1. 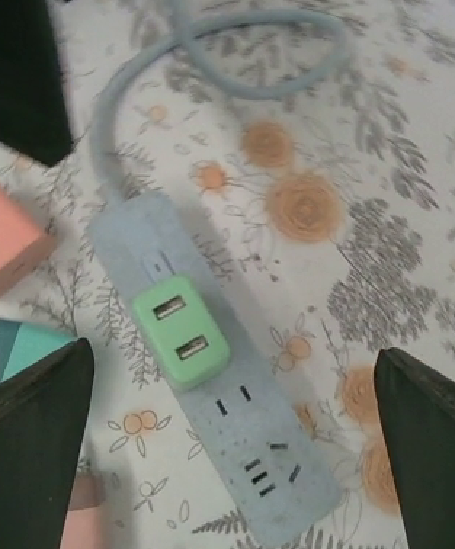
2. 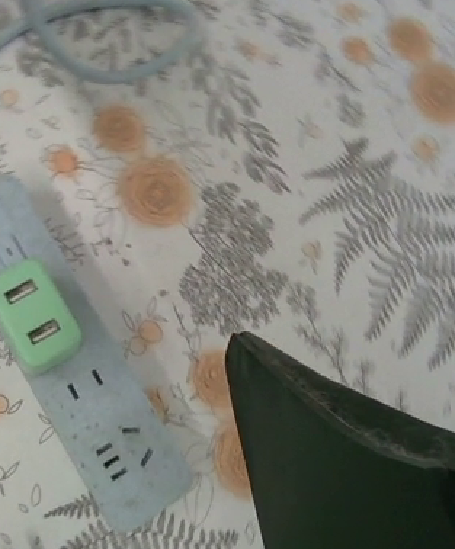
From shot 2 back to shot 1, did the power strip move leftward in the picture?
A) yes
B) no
B
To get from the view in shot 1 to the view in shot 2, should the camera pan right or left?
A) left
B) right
B
